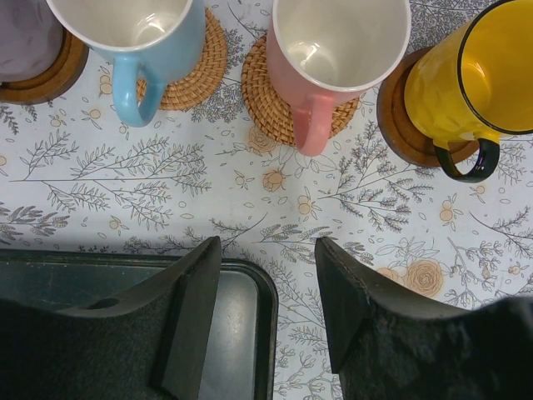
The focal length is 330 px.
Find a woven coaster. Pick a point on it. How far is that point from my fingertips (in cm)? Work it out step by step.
Where the fingertips would meet: pixel (267, 244), depth ≈ 14.9 cm
Woven coaster: pixel (184, 93), depth ≈ 27.8 cm
Ahead = object depth - fingertip depth = 27.8 - 14.9 = 12.9 cm
Right of the fingertips ≈ -7.2 cm
Down from the fingertips ≈ -11.3 cm
Straight-line distance = √(ahead² + right² + down²) = √(12.9² + (-7.2)² + (-11.3)²) = 18.6 cm
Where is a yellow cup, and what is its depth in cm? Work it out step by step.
Position in the image: (450, 89)
Edges: (468, 22), (468, 182)
Span in the image = 182 - 22 = 160 px
Physical span ≈ 10.5 cm
Depth = focal length × physical span / span in the image = 330 × 10.5 / 160 = 21.7 cm
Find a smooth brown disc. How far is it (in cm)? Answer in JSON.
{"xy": [405, 141], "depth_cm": 29.3}
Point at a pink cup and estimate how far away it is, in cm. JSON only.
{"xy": [331, 49], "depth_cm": 27.3}
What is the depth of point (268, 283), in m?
0.275
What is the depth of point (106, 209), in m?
0.283
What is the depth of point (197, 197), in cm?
29.0
